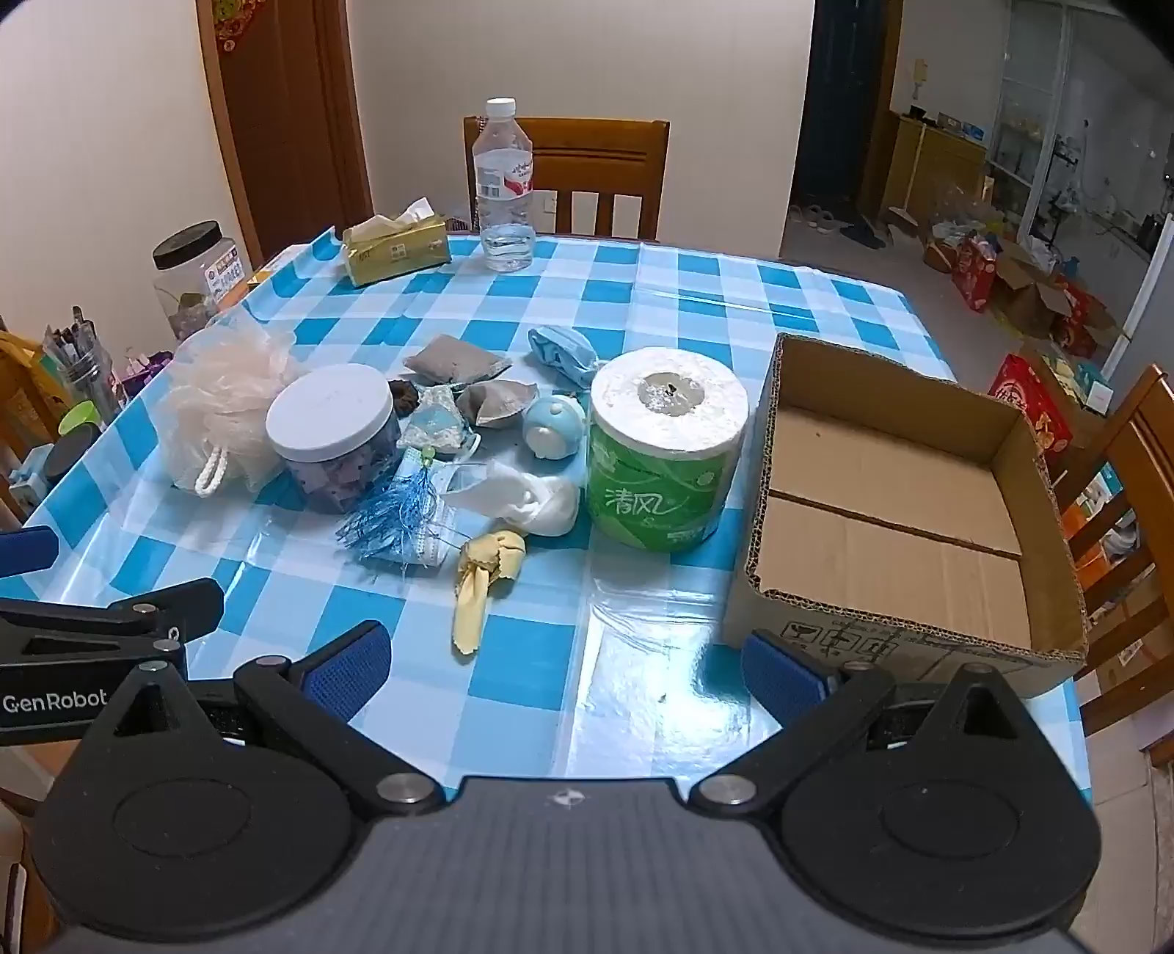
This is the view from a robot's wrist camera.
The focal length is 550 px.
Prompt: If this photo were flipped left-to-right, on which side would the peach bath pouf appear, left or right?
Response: Right

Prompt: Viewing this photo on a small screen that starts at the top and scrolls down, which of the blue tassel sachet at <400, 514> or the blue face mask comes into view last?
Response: The blue tassel sachet

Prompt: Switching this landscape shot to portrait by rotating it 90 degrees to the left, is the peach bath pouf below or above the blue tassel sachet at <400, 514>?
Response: Below

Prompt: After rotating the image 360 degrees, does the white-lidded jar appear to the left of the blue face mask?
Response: Yes

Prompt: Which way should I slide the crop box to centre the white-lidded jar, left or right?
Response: Left

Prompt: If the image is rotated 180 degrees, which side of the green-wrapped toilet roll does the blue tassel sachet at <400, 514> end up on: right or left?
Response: Right

